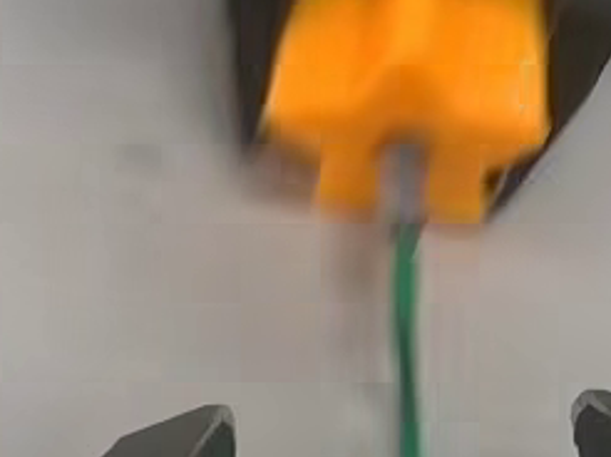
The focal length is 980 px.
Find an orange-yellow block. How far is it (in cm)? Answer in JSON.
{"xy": [416, 33], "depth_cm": 11.1}
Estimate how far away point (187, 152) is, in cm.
13.6
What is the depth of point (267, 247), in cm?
13.0
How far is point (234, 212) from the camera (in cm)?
13.2
